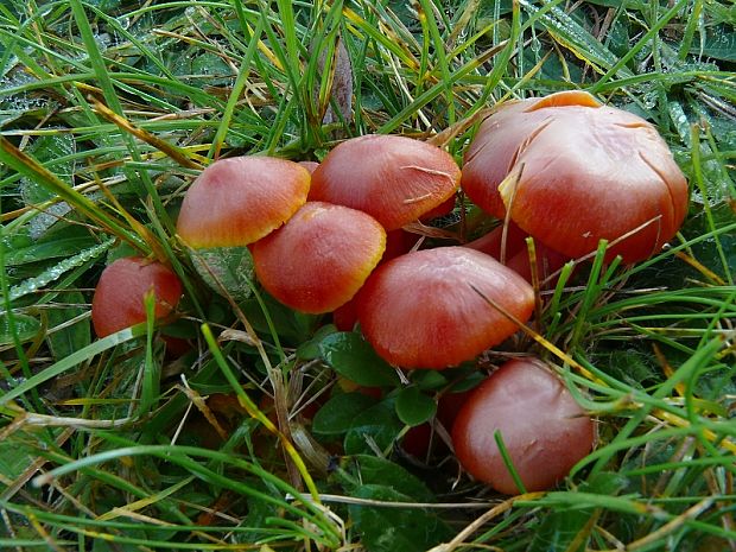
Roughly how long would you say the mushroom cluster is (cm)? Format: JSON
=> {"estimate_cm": 12.9}
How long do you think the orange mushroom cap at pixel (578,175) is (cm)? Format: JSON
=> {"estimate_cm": 5.0}
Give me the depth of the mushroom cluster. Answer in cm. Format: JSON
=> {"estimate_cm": 21.5}
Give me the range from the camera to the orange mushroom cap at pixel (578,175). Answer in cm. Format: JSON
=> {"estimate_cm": 22.4}
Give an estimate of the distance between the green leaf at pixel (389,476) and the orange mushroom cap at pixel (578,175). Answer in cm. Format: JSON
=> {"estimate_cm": 7.8}
